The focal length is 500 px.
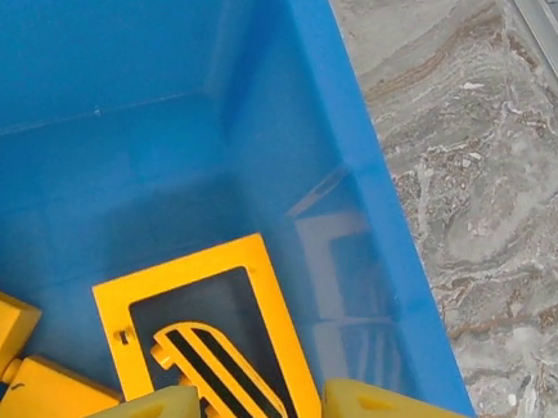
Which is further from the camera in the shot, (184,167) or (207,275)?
(184,167)

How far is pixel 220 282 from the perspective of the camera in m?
0.184

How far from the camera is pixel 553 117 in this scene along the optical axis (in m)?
0.276

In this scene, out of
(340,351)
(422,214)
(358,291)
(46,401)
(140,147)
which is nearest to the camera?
(358,291)

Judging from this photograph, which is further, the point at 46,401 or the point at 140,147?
the point at 140,147

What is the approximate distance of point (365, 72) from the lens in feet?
0.843

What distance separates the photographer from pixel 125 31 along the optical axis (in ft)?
0.545

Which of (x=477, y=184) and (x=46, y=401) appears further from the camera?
(x=477, y=184)

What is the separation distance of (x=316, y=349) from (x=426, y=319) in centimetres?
6.5

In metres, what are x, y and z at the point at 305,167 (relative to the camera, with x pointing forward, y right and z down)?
(0.142, 0.007, -0.012)

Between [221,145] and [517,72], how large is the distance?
0.170m

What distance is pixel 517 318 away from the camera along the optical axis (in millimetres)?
245

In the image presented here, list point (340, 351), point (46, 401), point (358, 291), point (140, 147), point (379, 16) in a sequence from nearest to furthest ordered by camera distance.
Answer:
point (358, 291), point (340, 351), point (46, 401), point (140, 147), point (379, 16)

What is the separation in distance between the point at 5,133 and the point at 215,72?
91 mm

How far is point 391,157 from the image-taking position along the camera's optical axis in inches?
9.82

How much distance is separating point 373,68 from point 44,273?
0.183m

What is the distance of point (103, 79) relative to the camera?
190 millimetres

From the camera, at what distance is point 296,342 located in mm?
183

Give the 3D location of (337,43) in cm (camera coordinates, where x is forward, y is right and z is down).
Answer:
(12.5, 1.4, -4.1)

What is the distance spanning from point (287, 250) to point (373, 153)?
6.7 cm

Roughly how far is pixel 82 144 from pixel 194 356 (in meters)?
0.104

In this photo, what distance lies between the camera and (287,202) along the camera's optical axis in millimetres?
165

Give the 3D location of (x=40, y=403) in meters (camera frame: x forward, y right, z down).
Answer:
(0.172, -0.085, 0.069)
